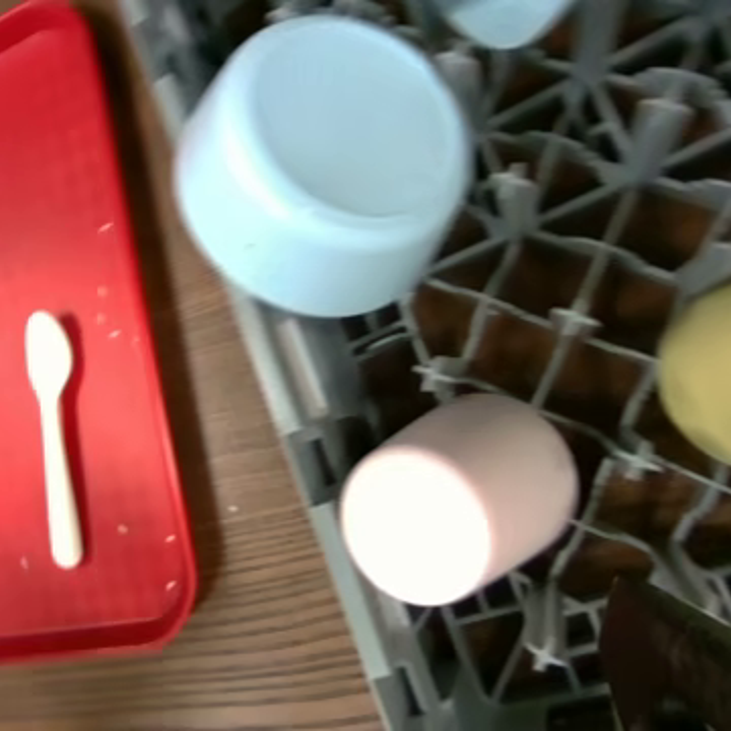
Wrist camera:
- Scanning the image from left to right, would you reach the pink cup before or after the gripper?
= after
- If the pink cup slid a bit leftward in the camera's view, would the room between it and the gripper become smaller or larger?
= smaller
